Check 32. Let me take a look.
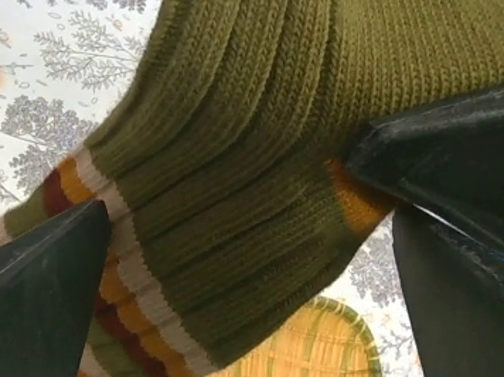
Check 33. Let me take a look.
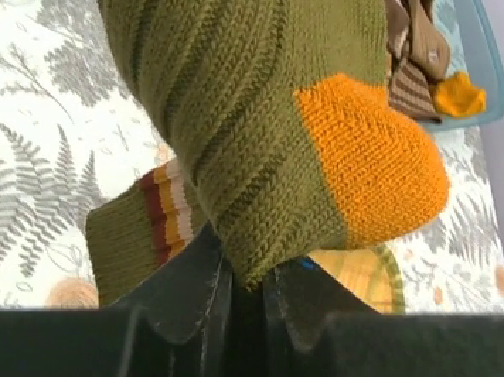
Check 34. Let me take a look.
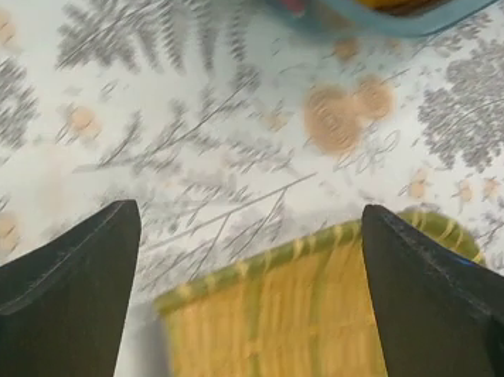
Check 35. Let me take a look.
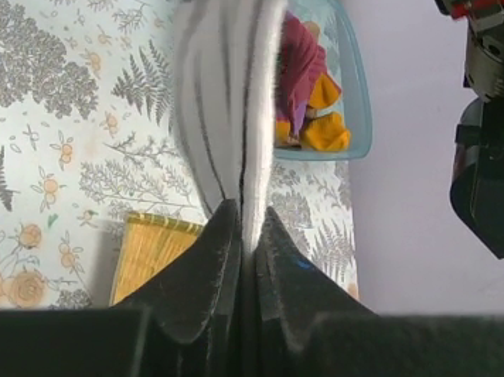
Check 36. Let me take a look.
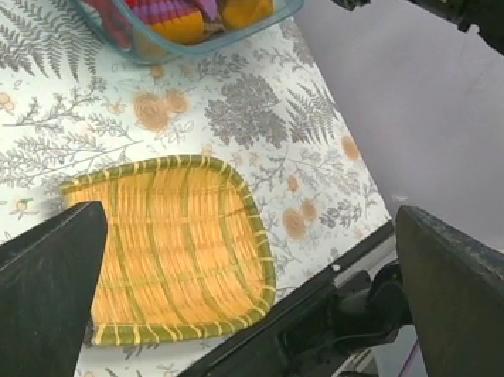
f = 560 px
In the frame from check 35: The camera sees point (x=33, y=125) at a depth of 43.9 cm.
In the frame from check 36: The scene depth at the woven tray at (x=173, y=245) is 51.6 cm.
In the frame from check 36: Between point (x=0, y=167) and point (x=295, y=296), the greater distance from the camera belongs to point (x=295, y=296).
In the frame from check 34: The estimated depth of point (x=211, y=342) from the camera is 25.1 cm.
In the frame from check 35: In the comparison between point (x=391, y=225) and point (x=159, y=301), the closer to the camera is point (x=159, y=301).
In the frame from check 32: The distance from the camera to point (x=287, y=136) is 11.0 cm.
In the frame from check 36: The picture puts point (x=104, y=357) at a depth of 43.6 cm.
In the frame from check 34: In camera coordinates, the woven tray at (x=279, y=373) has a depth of 27.7 cm.
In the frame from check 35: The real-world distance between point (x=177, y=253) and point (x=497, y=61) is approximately 35.8 cm.
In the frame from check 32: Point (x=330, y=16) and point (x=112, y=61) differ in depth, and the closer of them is point (x=330, y=16).
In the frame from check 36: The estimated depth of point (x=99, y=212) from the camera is 14.9 cm.
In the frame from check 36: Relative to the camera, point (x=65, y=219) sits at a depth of 12.6 cm.
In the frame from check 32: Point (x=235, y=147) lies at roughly 11.4 cm from the camera.
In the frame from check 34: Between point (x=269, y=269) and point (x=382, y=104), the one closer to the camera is point (x=269, y=269).
